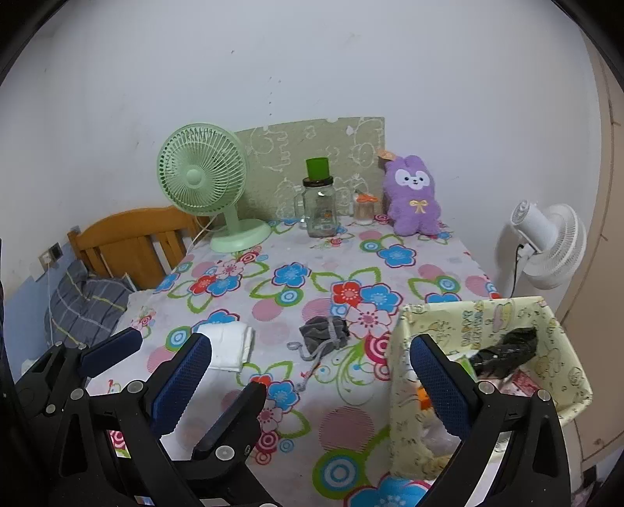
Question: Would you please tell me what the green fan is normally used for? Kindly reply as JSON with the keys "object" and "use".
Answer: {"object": "green fan", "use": "moving air to cool people or a room"}

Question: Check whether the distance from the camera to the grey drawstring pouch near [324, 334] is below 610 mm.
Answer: yes

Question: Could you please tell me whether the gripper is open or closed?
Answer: The gripper is open.

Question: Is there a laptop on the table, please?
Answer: No, there is no laptop on the table.

